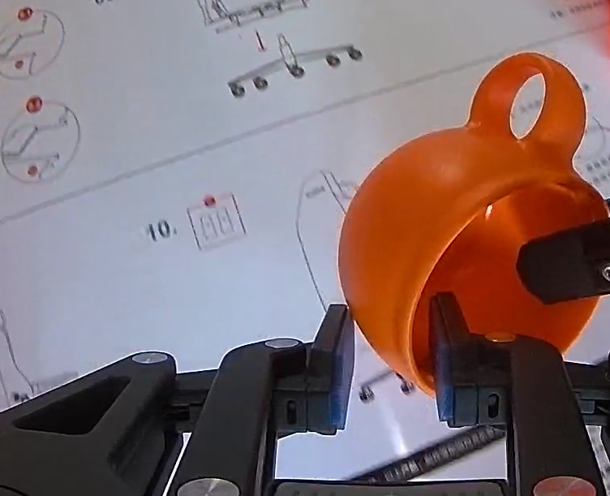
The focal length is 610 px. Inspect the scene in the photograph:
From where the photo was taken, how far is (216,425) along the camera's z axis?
8.1 centimetres

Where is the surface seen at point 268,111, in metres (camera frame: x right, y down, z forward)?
(-0.014, -0.050, 0.220)

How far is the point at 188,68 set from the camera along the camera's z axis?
0.225 metres

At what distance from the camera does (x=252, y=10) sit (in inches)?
9.11

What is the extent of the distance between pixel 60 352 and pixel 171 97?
0.102m

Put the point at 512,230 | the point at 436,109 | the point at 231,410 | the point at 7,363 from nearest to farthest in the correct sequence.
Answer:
the point at 231,410, the point at 512,230, the point at 7,363, the point at 436,109

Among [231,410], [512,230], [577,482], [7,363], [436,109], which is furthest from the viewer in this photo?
[436,109]

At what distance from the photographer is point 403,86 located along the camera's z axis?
0.222m

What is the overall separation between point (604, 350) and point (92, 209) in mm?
190

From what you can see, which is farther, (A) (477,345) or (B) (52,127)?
(B) (52,127)

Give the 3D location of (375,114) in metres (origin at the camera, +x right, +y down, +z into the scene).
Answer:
(0.026, -0.049, 0.219)

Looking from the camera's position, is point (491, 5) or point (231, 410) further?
point (491, 5)

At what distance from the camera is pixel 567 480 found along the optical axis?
2.45 inches

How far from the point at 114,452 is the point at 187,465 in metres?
0.010

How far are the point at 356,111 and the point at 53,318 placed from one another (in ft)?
0.439

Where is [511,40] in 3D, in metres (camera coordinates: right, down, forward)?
(0.083, -0.084, 0.226)

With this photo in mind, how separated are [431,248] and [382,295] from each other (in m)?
0.016

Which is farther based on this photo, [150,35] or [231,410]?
[150,35]

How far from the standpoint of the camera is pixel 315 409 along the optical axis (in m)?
0.108

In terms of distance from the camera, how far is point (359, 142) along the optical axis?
0.216m

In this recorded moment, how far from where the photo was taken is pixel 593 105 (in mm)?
218

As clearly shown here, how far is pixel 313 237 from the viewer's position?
0.681 ft

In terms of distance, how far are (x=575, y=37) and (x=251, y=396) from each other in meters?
0.213
